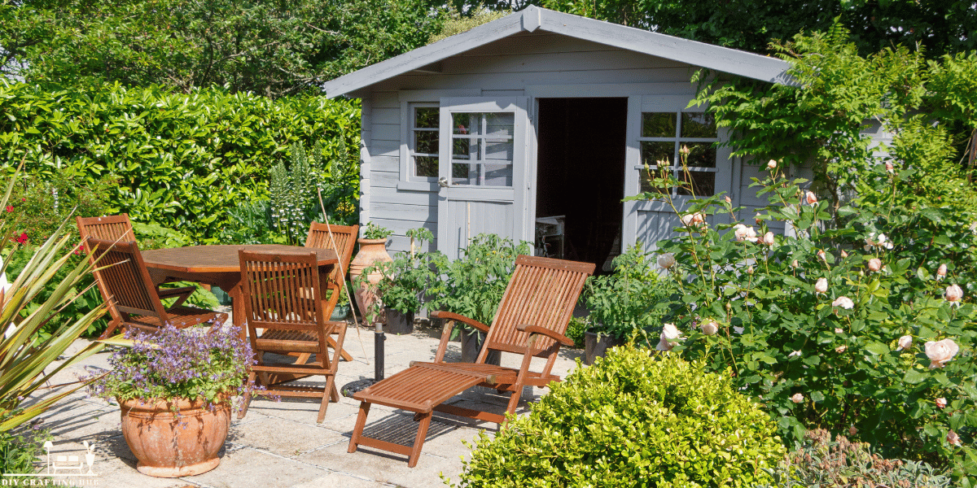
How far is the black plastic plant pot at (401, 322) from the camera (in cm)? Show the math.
Edges: (385, 318), (414, 318)
Real size ≈ 27.4 cm
Size in the image = 414 − 385 = 29 px
Focal length ≈ 760 px
Depth = focal length × real size / size in the image = 760 × 27.4 / 29 = 718.1 cm
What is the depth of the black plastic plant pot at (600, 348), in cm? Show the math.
Edges: (584, 343), (622, 343)
Real size ≈ 29.4 cm
Size in the image = 622 − 584 = 38 px
Depth = focal length × real size / size in the image = 760 × 29.4 / 38 = 588.0 cm
